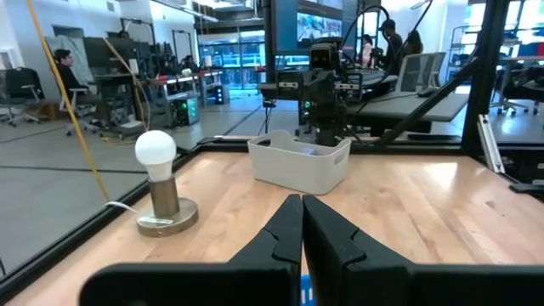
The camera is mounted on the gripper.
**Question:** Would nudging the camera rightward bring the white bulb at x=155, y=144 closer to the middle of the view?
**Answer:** no

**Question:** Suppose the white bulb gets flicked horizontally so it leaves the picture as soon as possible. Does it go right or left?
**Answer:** left

